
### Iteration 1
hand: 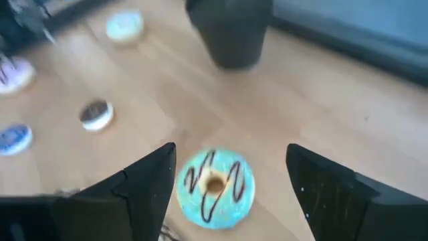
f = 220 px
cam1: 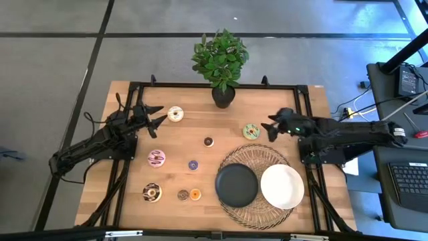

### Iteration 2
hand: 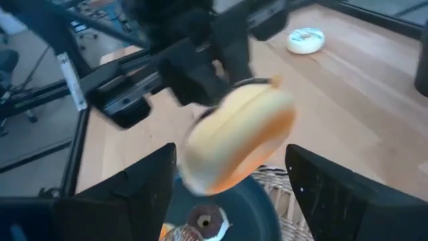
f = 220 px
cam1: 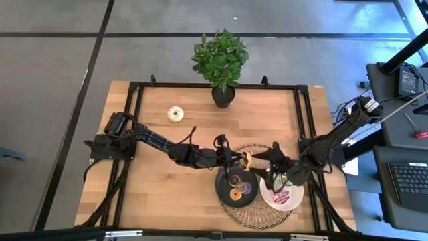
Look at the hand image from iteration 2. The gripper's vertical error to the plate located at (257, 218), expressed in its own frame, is 14.0 cm down.
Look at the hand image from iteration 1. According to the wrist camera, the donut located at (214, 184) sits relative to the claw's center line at 8.1 cm down.
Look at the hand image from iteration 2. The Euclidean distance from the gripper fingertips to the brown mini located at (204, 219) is 17.7 cm.
